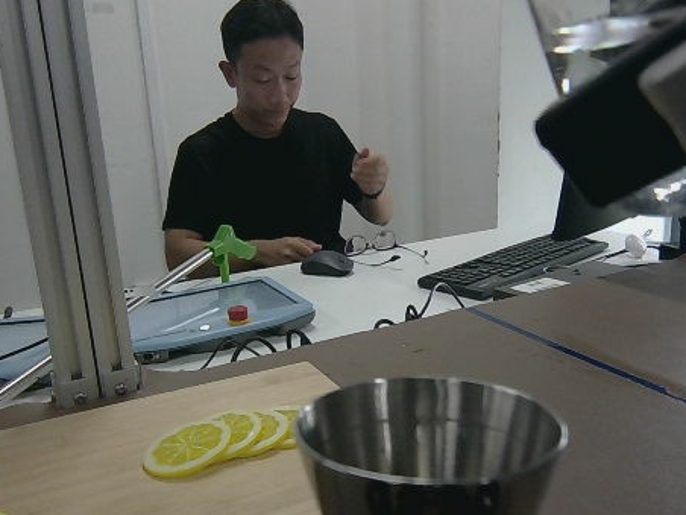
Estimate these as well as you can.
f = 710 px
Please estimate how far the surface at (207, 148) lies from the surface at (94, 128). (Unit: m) 1.12 m.
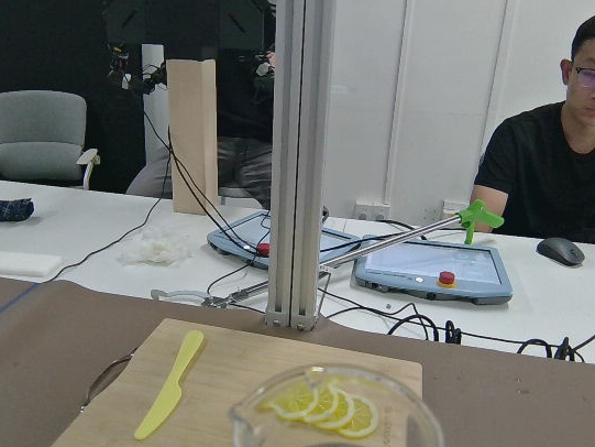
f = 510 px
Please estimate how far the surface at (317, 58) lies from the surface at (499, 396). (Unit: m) 0.43 m.
